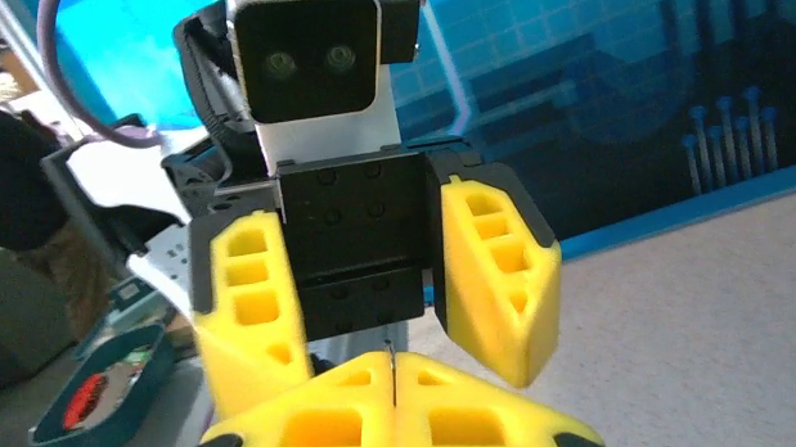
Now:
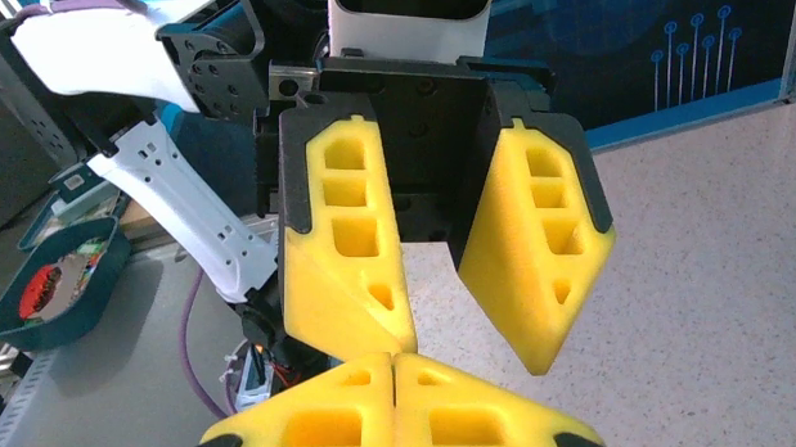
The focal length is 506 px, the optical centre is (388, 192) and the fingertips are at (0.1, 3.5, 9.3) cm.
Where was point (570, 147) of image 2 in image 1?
[505, 187]
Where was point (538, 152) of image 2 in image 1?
[477, 197]
